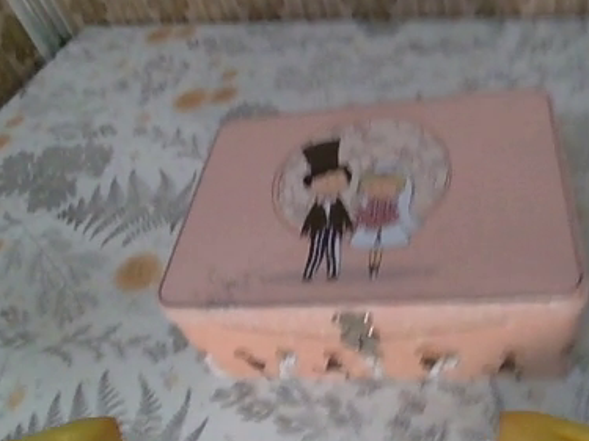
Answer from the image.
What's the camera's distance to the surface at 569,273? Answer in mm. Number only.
309

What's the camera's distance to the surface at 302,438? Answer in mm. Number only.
379

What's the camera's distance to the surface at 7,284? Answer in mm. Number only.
548

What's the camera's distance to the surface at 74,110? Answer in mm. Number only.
730

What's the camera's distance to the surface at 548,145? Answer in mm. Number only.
375

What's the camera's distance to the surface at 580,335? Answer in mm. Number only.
377

